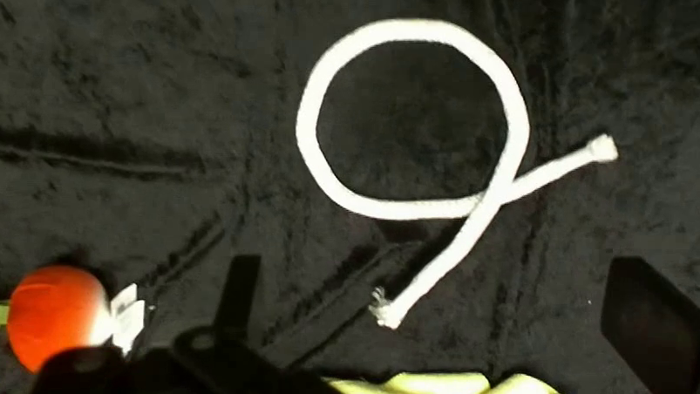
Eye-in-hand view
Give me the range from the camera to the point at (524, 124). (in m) 0.467 metres.
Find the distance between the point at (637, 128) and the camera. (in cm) 47.2 centimetres.
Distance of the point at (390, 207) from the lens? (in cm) 48.9 centimetres.
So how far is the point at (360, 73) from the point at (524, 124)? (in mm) 123 millimetres.
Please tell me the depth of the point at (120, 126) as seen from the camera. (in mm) 472 millimetres.
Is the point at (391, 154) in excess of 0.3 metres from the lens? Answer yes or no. Yes.
